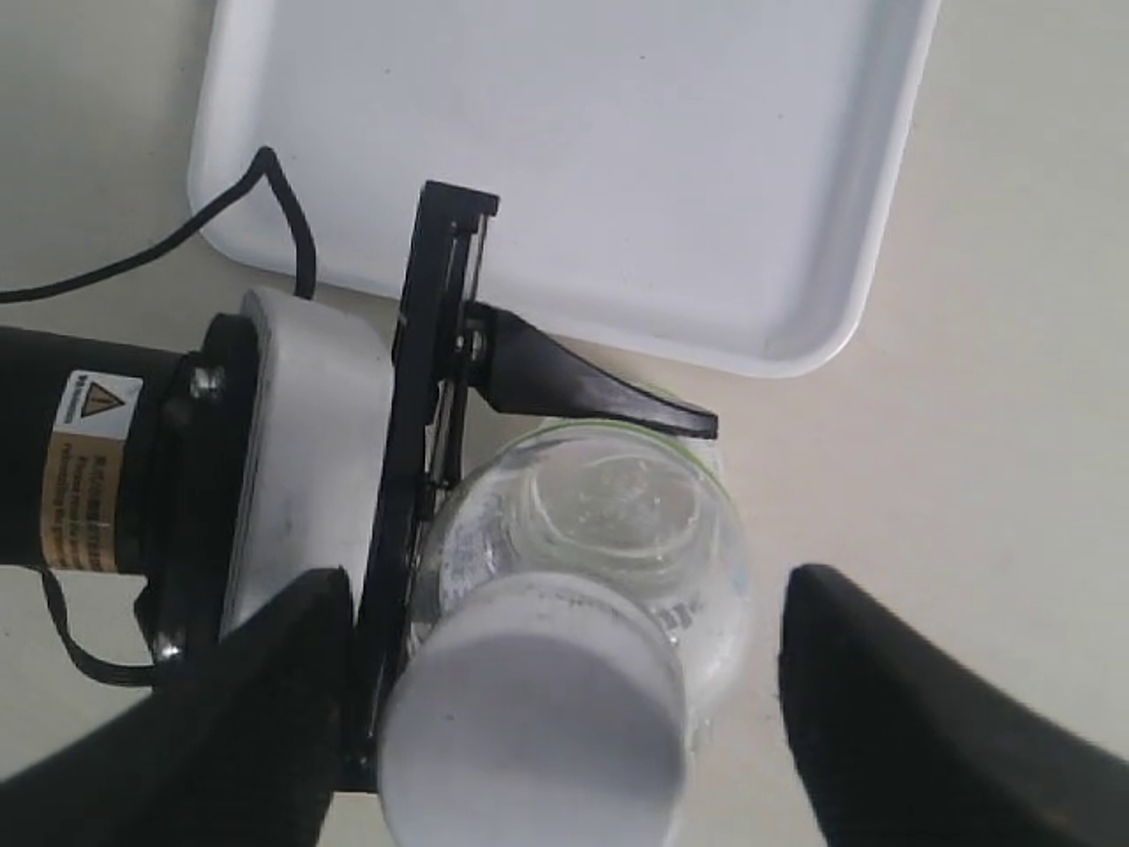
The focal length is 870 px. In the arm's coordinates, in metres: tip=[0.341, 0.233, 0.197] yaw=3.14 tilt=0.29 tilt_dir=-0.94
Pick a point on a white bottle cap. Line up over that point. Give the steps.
White bottle cap: at (535, 724)
Where the gripper would land: (573, 635)
Gap right in the image ≈ -0.003 m
Gap up in the image ≈ -0.006 m
Image right, in the arm's axes = (cos(yaw), sin(yaw)) = (cos(3.14), sin(3.14)) = (-1.000, 0.002)
Image up, in the arm's axes = (-sin(yaw), cos(yaw)) = (-0.002, -1.000)
Move = gap right × image right + gap up × image up = -0.003 × (-1.000, 0.002) + (-0.006) × (-0.002, -1.000) = (0.003, 0.006) m
Target = tip + move = (0.341, 0.233) + (0.003, 0.006) = (0.344, 0.239) m
Distance to move = √(0.003² + 0.006²) = 0.007 m
Lined up already (within 0.02 m)? 0.007 < 0.02, so yes
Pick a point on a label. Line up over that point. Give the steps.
Label: at (99, 401)
Where the gripper would land: (573, 635)
Gap right in the image ≈ -0.118 m
Gap up in the image ≈ 0.020 m
Image right, in the arm's axes = (cos(yaw), sin(yaw)) = (cos(3.14), sin(3.14)) = (-1.000, 0.002)
Image up, in the arm's axes = (-sin(yaw), cos(yaw)) = (-0.002, -1.000)
Move = gap right × image right + gap up × image up = -0.118 × (-1.000, 0.002) + 0.020 × (-0.002, -1.000) = (0.118, -0.020) m
Target = tip + move = (0.341, 0.233) + (0.118, -0.020) = (0.459, 0.213) m
Distance to move = √(0.118² + (-0.020)²) = 0.120 m
Lined up already (within 0.02 m)? 0.120 ≥ 0.02, so no
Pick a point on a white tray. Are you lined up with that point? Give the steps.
White tray: at (688, 157)
Where the gripper would land: (573, 635)
Gap right in the image ≈ 0.008 m
Gap up in the image ≈ 0.097 m
Image right, in the arm's axes = (cos(yaw), sin(yaw)) = (cos(3.14), sin(3.14)) = (-1.000, 0.002)
Image up, in the arm's axes = (-sin(yaw), cos(yaw)) = (-0.002, -1.000)
Move = gap right × image right + gap up × image up = 0.008 × (-1.000, 0.002) + 0.097 × (-0.002, -1.000) = (-0.008, -0.097) m
Target = tip + move = (0.341, 0.233) + (-0.008, -0.097) = (0.333, 0.136) m
Distance to move = √((-0.008)² + (-0.097)²) = 0.097 m
Lined up (within 0.02 m)? 0.097 ≥ 0.02, so no
